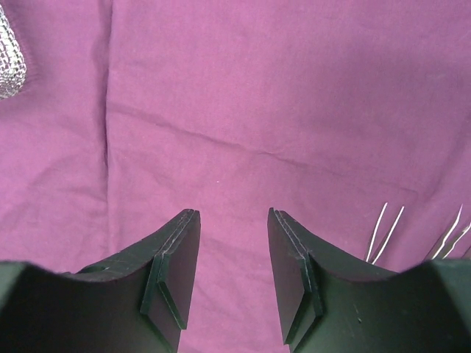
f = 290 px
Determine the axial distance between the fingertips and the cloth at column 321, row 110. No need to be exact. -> 11 centimetres
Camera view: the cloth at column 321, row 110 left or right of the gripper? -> right
